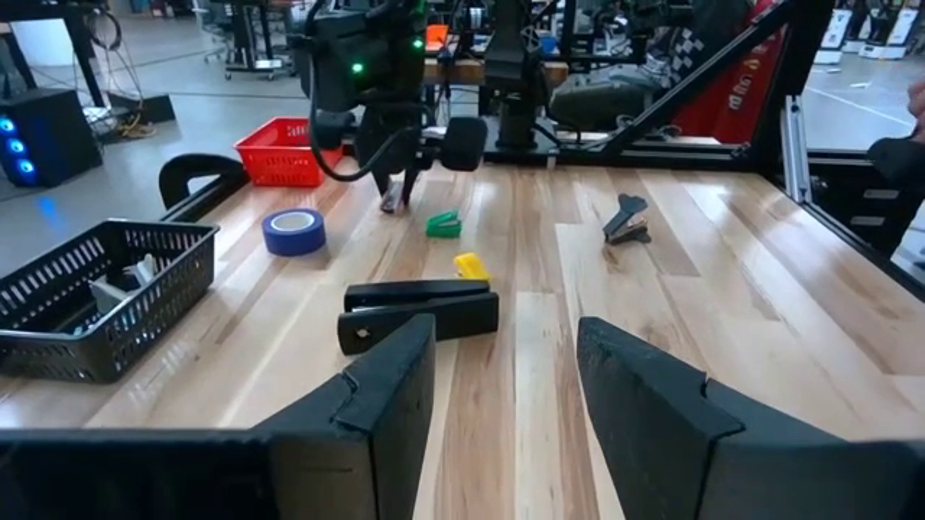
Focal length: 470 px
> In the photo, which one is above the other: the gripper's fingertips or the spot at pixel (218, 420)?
The gripper's fingertips
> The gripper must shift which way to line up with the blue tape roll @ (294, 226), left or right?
left
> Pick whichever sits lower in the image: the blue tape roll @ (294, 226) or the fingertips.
The fingertips
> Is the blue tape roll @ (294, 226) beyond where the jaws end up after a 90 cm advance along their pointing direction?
No
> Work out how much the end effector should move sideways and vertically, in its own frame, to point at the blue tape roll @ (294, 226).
Left 18.6 cm / down 7.1 cm
